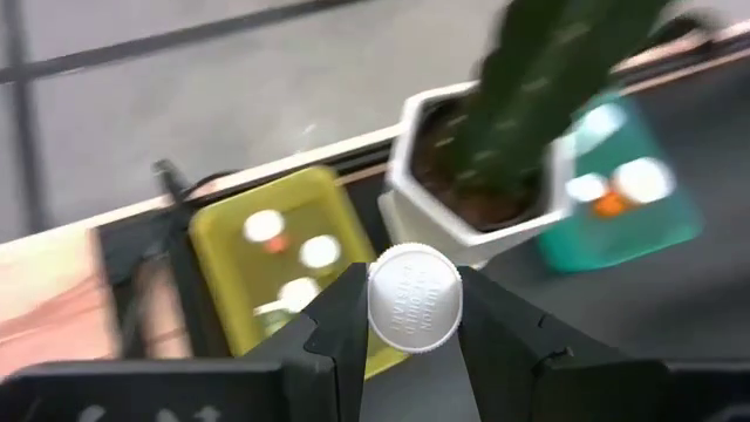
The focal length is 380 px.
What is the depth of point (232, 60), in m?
1.522
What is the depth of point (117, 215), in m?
0.410
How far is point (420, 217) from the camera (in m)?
0.326
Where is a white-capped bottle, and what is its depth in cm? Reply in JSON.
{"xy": [415, 297], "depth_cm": 9.1}
